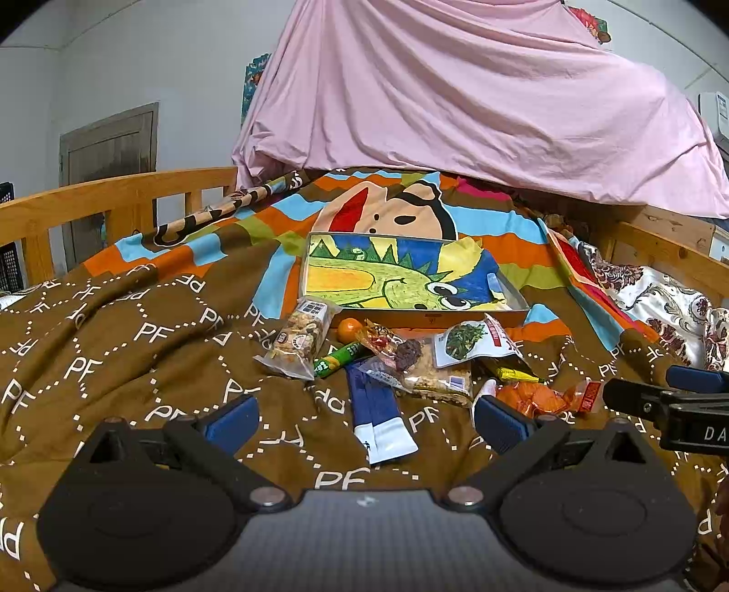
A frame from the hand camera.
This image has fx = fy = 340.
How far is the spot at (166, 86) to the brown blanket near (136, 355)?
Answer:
155.1 cm.
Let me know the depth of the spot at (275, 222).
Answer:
64.4 cm.
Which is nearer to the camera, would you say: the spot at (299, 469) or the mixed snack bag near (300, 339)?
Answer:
The spot at (299, 469).
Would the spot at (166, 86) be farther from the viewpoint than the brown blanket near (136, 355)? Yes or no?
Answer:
Yes.
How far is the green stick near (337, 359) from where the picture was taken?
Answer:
34.5 cm.
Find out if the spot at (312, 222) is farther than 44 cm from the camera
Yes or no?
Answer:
Yes.
